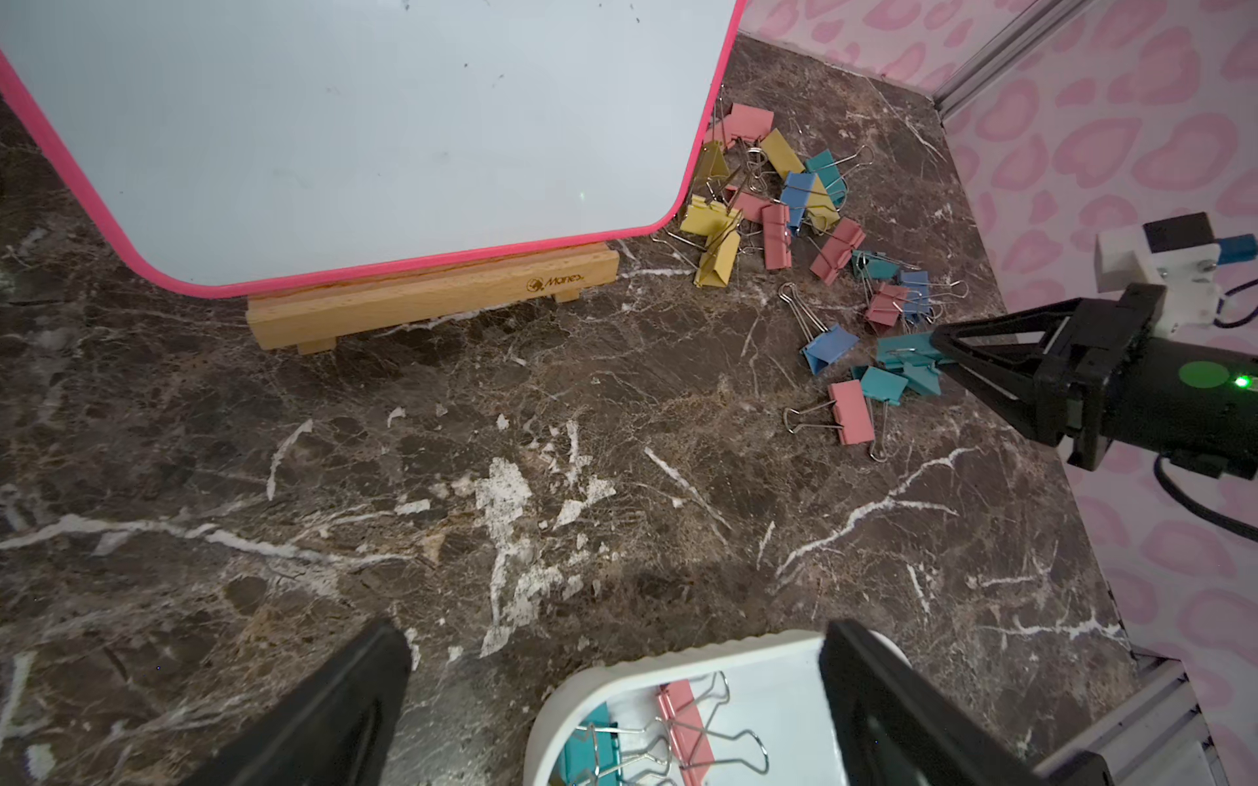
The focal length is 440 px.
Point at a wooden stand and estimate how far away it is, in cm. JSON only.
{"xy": [303, 318], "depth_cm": 20.1}
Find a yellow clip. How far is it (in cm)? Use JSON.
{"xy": [718, 257], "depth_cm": 35.4}
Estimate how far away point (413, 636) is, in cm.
23.3
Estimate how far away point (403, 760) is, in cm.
21.9
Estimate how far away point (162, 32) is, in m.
0.136
